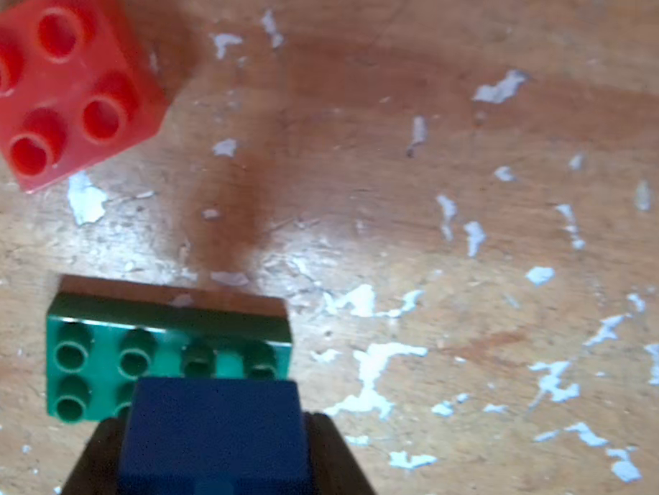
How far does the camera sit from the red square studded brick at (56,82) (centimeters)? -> 8.0 centimetres
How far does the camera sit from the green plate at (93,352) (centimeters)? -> 12.2 centimetres
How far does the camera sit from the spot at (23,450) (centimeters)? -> 14.3 centimetres
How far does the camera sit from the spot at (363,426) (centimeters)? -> 16.1 centimetres
